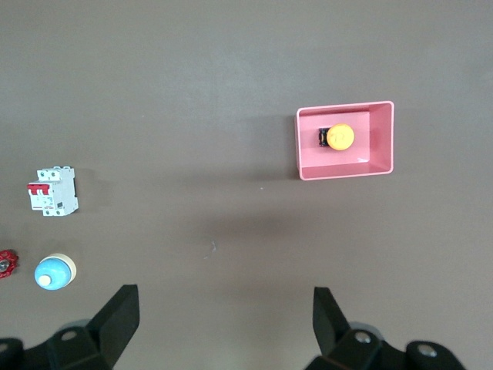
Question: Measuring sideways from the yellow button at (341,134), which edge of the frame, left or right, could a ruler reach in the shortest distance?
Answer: right

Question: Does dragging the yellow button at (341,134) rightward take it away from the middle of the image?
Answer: yes

